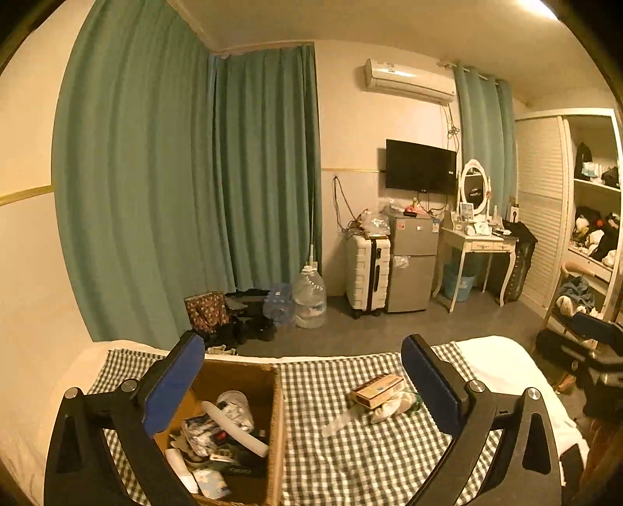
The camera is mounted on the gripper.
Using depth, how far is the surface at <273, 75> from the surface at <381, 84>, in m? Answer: about 0.949 m
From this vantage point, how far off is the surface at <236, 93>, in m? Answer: about 1.675 m
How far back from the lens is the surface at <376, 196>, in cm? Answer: about 192.8 cm
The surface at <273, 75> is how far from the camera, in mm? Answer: about 1633 mm
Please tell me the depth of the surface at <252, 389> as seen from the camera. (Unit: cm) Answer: about 42.5 cm
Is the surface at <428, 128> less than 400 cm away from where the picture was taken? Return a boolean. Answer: true
